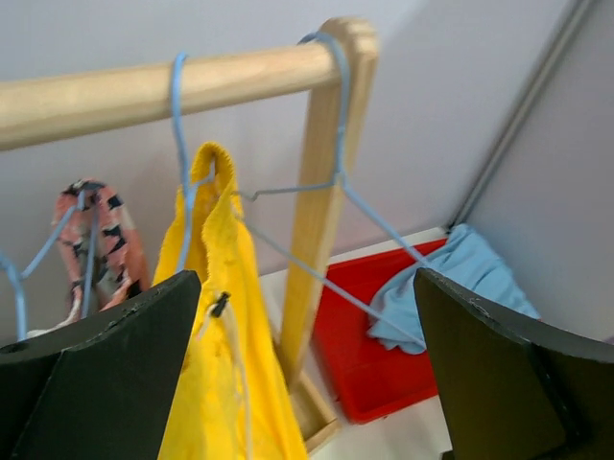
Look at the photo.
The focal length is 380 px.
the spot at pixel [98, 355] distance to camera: 8 centimetres
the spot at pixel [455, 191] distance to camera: 92 centimetres
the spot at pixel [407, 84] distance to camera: 62 centimetres
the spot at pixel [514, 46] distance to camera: 66 centimetres
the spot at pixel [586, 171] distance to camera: 71 centimetres
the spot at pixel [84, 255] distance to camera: 35 centimetres
